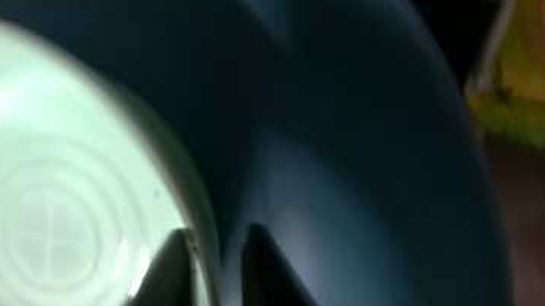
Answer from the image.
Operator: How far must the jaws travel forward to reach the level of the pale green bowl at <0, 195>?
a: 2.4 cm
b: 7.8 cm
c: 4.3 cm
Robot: c
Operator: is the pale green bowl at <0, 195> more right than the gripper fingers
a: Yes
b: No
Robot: b
